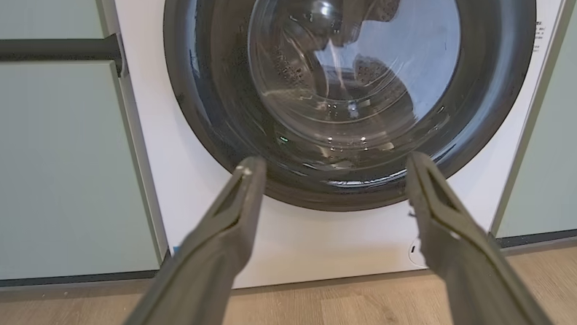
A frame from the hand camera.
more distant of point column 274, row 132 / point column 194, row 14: point column 274, row 132
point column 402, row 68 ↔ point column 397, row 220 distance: 0.285 m
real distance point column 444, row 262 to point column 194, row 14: 0.418 m
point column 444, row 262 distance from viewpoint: 0.077 m
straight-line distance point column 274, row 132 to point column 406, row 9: 0.258 m
